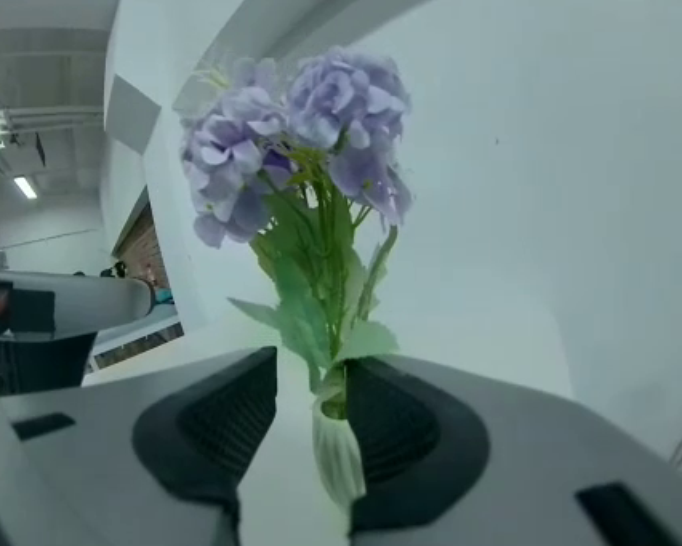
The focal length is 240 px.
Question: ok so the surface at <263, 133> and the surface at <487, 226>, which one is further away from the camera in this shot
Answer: the surface at <487, 226>

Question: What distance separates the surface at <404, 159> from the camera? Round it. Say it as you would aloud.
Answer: forty-one centimetres

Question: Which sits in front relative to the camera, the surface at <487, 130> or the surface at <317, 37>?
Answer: the surface at <487, 130>

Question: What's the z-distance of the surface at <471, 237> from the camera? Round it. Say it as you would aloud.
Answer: thirty-nine centimetres

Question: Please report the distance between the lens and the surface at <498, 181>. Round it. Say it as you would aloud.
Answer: thirty-four centimetres

